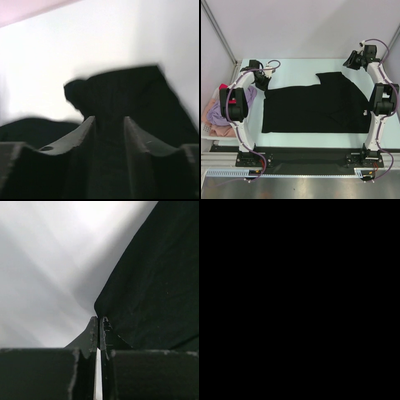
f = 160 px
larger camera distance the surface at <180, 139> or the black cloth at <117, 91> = the black cloth at <117, 91>
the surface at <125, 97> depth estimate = 11 inches
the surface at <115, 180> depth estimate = 12 inches
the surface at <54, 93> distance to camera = 16 inches
